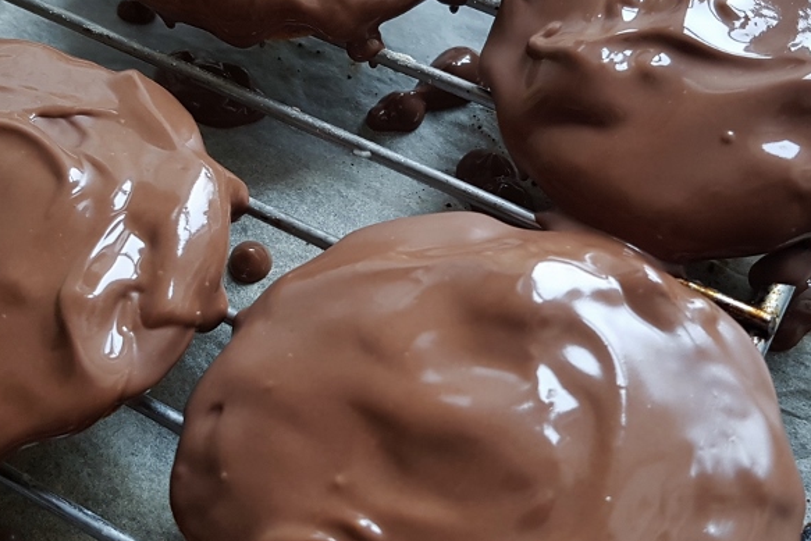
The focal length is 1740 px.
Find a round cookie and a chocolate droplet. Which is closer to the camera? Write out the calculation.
Round cookie: at (737, 43), depth: about 24.9 cm
Chocolate droplet: at (210, 98), depth: about 29.3 cm
Depths: 24.9 < 29.3
Answer: round cookie
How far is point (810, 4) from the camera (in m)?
0.252
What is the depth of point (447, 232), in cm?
24.1
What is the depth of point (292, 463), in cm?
22.7
